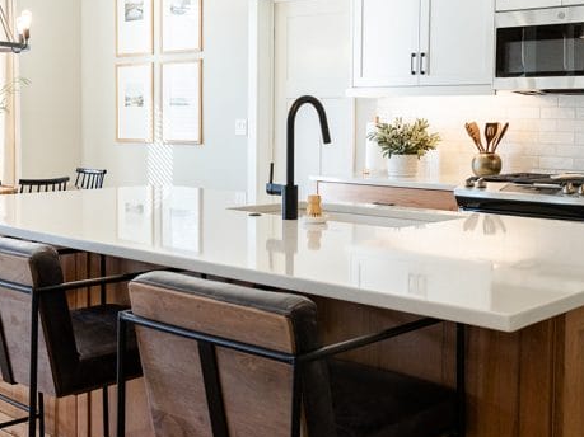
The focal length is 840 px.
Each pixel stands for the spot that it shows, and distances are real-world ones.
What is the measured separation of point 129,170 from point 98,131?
1.88 ft

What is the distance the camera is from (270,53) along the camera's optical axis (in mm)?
5876

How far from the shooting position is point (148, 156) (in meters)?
6.82

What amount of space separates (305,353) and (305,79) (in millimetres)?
4434

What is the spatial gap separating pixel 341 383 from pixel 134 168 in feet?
17.5

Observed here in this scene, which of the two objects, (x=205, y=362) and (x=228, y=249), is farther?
(x=228, y=249)

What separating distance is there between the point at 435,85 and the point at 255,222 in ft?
7.90

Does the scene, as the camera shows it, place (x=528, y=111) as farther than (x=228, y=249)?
Yes

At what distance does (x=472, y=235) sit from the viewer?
231 centimetres

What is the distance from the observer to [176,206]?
300 centimetres

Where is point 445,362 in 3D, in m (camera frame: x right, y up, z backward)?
(0.34, -0.32, -1.89)

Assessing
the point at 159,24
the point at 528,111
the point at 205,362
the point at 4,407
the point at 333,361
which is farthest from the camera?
the point at 159,24

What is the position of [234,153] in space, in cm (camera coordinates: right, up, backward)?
(-42, 48, -614)

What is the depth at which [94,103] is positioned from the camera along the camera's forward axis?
7307mm

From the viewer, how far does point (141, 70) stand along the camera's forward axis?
6.80m

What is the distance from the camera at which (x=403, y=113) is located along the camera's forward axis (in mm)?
5219

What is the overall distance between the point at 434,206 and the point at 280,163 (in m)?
1.64

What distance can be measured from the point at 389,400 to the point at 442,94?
10.4 feet

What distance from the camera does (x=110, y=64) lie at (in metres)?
7.09

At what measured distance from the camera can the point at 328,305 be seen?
7.00 feet

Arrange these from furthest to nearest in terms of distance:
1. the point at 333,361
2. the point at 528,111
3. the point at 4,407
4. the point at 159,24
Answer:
the point at 159,24 > the point at 528,111 > the point at 4,407 > the point at 333,361

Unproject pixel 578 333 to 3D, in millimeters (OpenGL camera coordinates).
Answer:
(583, -233, -1723)

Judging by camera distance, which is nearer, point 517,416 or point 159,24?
point 517,416
